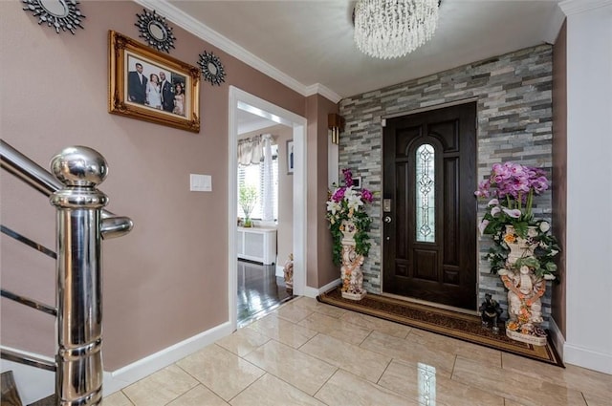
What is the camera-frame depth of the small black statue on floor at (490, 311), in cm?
237.5
